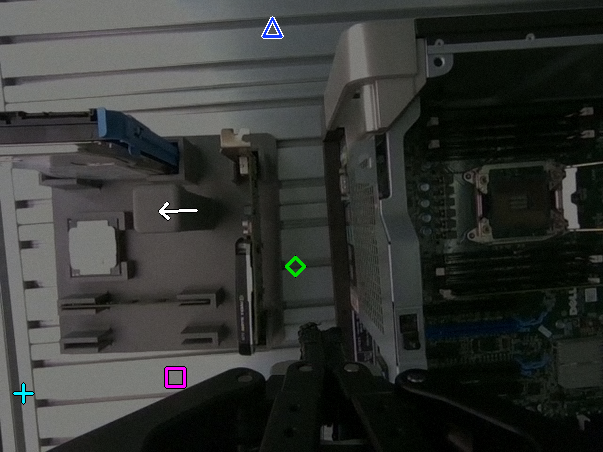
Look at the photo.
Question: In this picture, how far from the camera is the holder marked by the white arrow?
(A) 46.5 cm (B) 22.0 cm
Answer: (B) 22.0 cm

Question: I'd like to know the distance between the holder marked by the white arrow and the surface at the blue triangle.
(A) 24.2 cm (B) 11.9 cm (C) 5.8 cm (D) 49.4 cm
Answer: (A) 24.2 cm

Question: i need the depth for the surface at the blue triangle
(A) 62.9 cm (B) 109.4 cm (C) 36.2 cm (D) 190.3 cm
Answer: (C) 36.2 cm

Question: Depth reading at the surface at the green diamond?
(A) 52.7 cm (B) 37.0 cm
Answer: (B) 37.0 cm

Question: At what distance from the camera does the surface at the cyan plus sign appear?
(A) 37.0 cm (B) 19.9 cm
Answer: (A) 37.0 cm

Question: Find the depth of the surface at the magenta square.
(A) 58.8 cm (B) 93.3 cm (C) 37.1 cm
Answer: (C) 37.1 cm

